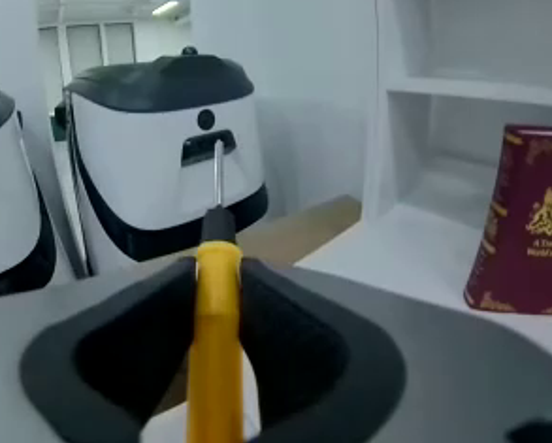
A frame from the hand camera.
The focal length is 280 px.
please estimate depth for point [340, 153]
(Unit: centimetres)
85.1 centimeters.
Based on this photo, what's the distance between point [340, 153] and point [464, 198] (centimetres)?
37.9 centimeters.
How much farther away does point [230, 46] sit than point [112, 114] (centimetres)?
47.7 centimeters.
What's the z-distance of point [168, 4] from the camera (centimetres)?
327.8 centimeters.
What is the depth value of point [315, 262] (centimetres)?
46.9 centimeters.
